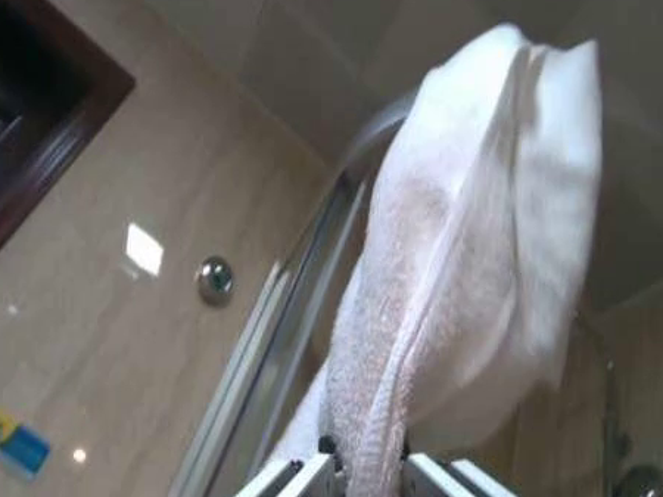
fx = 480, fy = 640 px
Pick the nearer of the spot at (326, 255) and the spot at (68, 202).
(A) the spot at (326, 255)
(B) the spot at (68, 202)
A
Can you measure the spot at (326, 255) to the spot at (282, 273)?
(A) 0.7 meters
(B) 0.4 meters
B
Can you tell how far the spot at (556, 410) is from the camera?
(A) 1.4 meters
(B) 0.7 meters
A
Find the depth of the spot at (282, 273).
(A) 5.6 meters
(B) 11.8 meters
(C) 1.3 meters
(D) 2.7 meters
C
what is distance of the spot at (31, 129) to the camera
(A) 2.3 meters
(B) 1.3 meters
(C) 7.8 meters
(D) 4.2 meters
B
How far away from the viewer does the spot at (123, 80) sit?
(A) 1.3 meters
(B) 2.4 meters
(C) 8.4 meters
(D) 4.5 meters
A
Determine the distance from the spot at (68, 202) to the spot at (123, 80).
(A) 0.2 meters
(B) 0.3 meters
B
